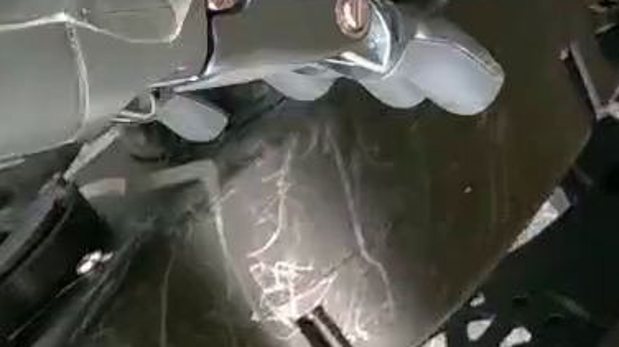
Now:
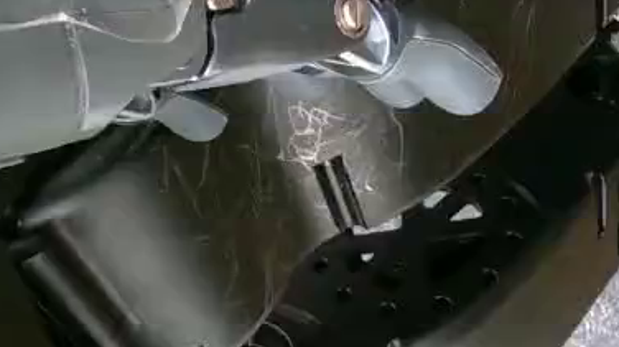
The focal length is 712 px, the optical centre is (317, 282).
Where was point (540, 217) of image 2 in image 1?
[596, 329]
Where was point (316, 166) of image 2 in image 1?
[299, 321]
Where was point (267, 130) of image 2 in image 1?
[233, 294]
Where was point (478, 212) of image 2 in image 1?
[527, 336]
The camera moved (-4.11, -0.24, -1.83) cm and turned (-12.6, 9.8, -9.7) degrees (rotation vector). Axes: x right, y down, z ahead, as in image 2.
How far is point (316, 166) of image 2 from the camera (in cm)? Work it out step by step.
Same point in image 1: (299, 321)
Lens distortion: small
Without the rotation = (299, 321) rotated by (12.6, -9.8, 9.7) degrees = (181, 149)
Disparity in x = 181 - 316 = -135 px
Pixels from centre = 181 - 317 = -136 px
Depth = (focal length * move right - pixels from centre * move ahead) / disparity = (712 * (-4.11) - (-136) * (-1.83)) / (-135) = (-2926.32 - 248.88) / (-135) = -3175.2 / (-135) = 23.5 cm
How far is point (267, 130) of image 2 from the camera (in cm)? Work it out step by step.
Same point in image 1: (233, 294)
Lens distortion: small
Without the rotation = (233, 294) rotated by (12.6, -9.8, 9.7) degrees = (115, 107)
Disparity in x = 115 - 267 = -152 px
Pixels from centre = 115 - 317 = -202 px
Depth = (focal length * move right - pixels from centre * move ahead) / disparity = (712 * (-4.11) - (-202) * (-1.83)) / (-152) = (-2926.32 - 369.66) / (-152) = -3295.98 / (-152) = 21.7 cm
